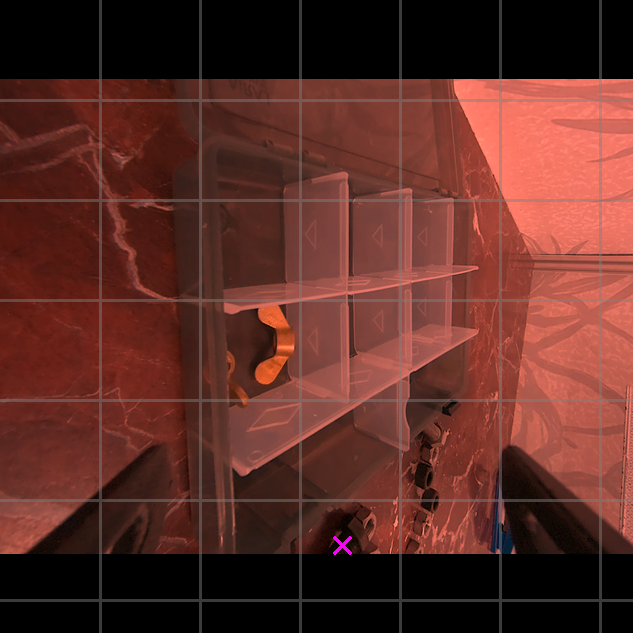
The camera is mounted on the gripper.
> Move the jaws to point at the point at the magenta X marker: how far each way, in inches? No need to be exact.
right by 0 in / down by 9 in
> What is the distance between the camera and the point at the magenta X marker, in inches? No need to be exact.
11 in
